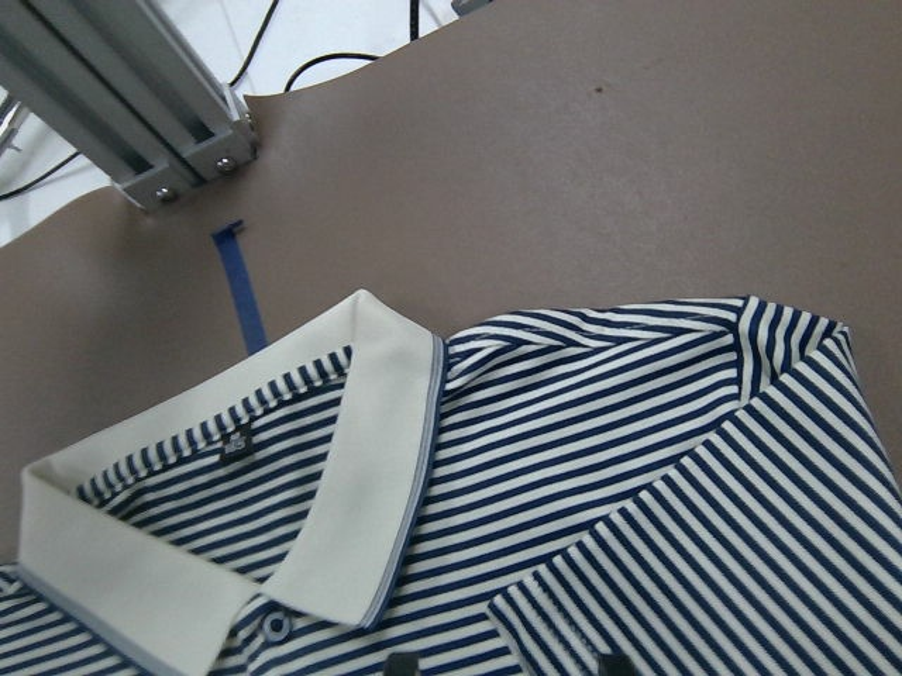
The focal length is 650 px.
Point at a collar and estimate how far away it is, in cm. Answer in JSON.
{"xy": [164, 604], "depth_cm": 24.7}
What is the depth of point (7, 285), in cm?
33.1
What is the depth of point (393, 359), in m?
0.258
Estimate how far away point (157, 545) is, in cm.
25.7
